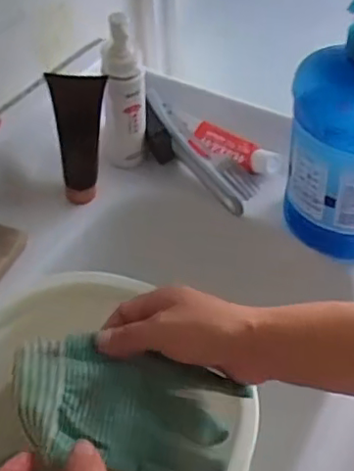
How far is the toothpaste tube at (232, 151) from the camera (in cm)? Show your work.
Edge pixels: (194, 129), (278, 170)
Real size ≈ 10.5 cm
Apparent size = √((278 - 194)² + (170 - 129)²) = 93 px
Focal length ≈ 600 px
Distance from the camera = focal length × real size / apparent size = 600 × 10.5 / 93 = 67.7 cm
